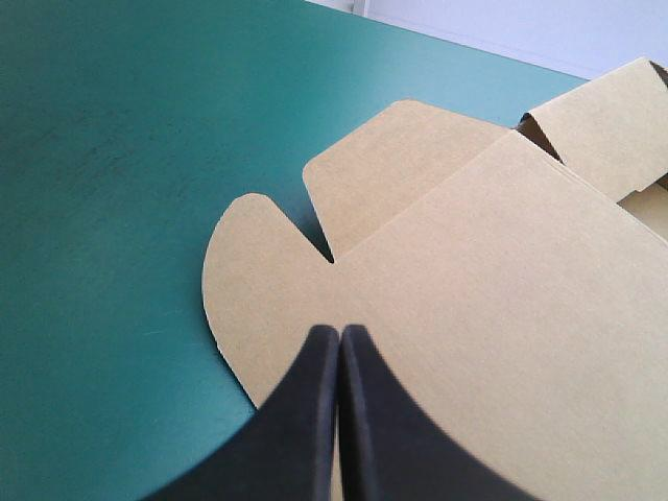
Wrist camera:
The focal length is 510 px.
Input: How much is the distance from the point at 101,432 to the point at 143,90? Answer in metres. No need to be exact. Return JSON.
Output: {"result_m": 0.34}
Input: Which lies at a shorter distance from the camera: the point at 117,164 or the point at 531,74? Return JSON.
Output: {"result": "point at 117,164"}
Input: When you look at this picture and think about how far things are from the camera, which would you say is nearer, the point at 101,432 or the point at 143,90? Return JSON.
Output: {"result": "point at 101,432"}
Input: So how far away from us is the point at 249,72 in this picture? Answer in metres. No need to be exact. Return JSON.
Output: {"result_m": 0.57}
